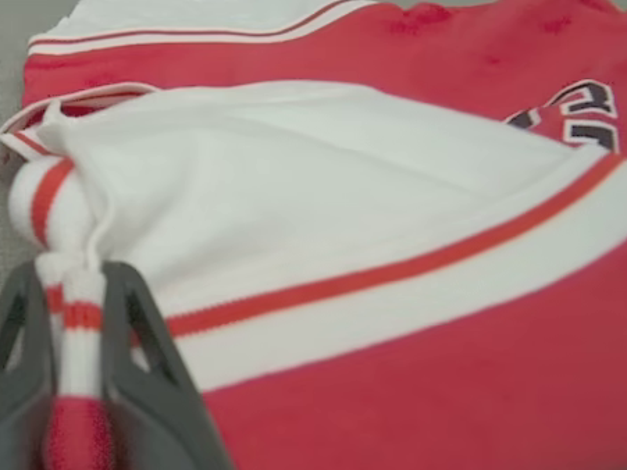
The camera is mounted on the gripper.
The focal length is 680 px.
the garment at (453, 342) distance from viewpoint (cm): 16.7
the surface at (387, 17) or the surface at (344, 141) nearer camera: surface at (344, 141)
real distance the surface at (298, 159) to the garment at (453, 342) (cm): 5.5
